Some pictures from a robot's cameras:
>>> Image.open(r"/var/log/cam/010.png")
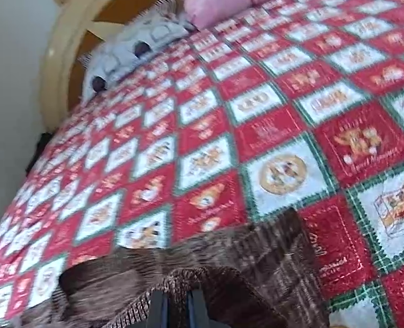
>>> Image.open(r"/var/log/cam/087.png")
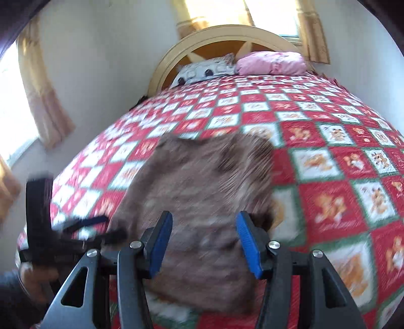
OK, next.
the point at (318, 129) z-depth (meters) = 0.274
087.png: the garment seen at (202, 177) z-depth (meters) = 0.220
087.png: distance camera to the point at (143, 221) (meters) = 0.195
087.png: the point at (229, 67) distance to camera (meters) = 1.079
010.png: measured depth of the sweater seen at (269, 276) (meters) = 0.211
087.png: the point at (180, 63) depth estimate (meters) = 1.355
